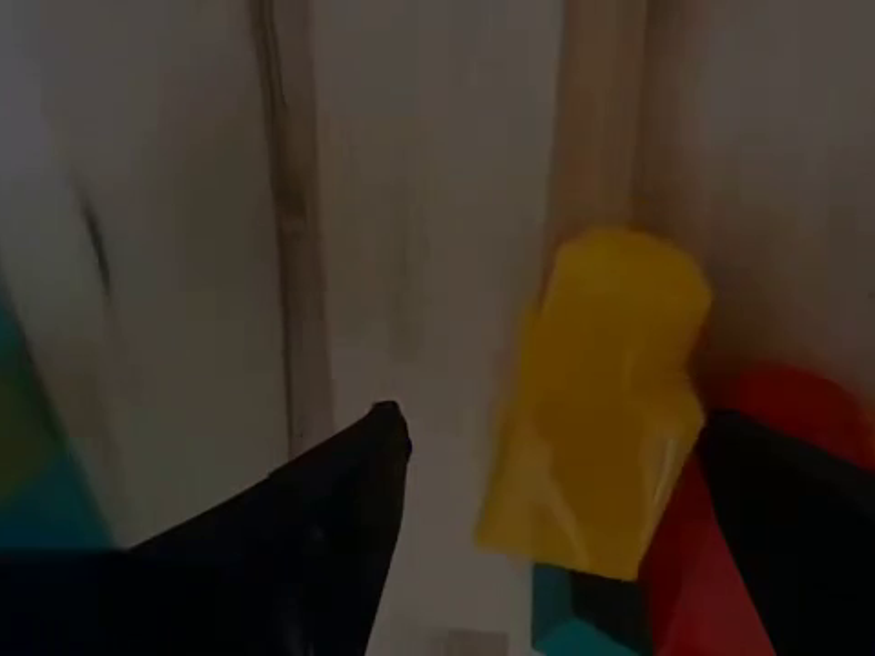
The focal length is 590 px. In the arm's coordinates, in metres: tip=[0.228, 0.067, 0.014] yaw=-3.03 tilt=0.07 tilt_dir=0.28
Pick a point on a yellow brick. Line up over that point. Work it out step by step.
Yellow brick: at (595, 390)
Spot straight below the gripper: (565, 435)
Gap right in the picture ~ 0.005 m
Gap up in the picture ~ 0.014 m
Picture right, in the arm's axes = (cos(yaw), sin(yaw)) = (cos(-3.03), sin(-3.03)) = (-0.994, -0.111)
Picture up, in the arm's axes = (-sin(yaw), cos(yaw)) = (0.111, -0.994)
Move = gap right * picture right + gap up * picture up = 0.005 * (-0.994, -0.111) + 0.014 * (0.111, -0.994) = (-0.003, -0.014) m
Target = tip + move = (0.228, 0.067) + (-0.003, -0.014) = (0.225, 0.053) m
Distance to move = sqrt((-0.003)**2 + (-0.014)**2) = 0.014 m
Lined up to begin with (within 0.02 m)? 0.014 < 0.02, so yes
